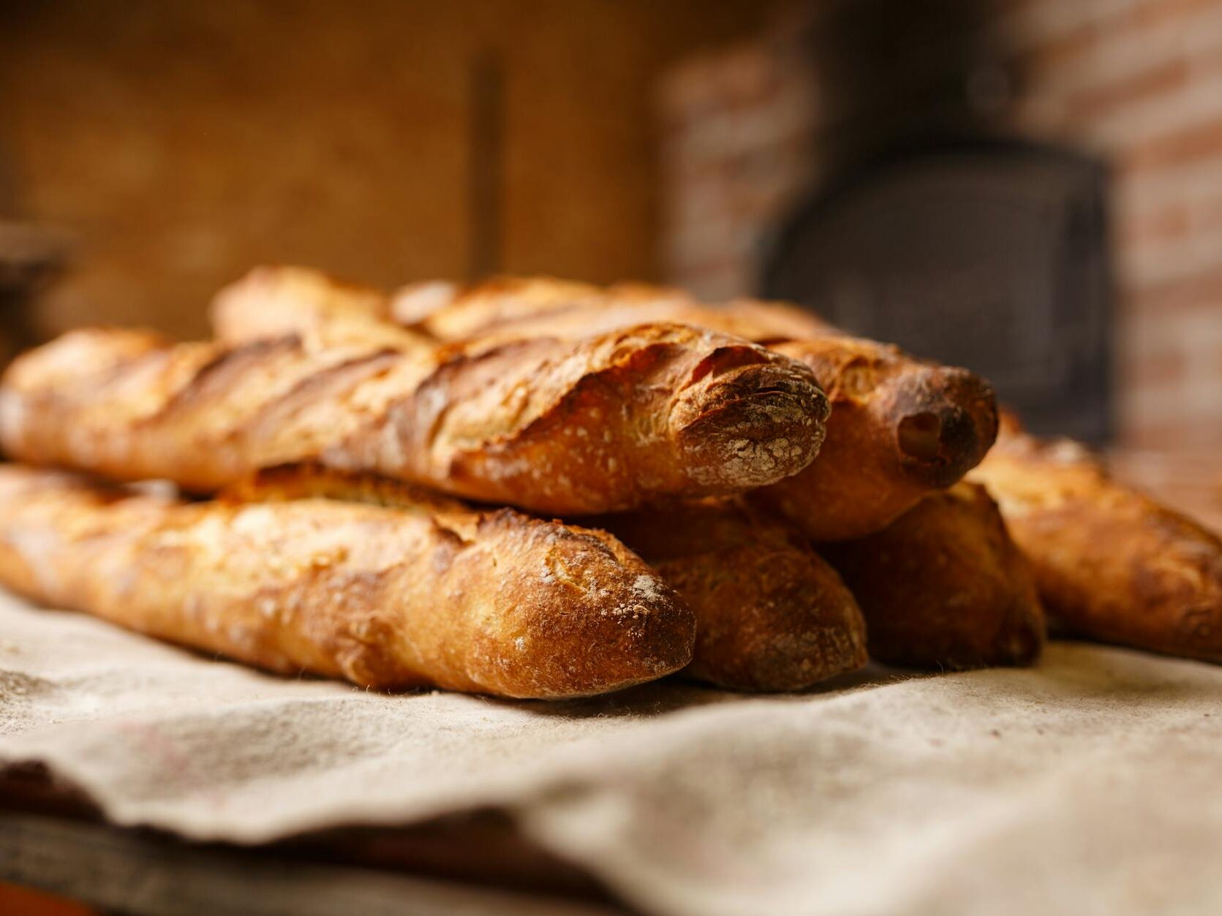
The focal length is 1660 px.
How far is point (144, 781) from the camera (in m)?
0.47
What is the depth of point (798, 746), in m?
0.46
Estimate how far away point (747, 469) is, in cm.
54.0
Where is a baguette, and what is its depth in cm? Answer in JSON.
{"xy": [701, 564], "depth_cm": 58.4}
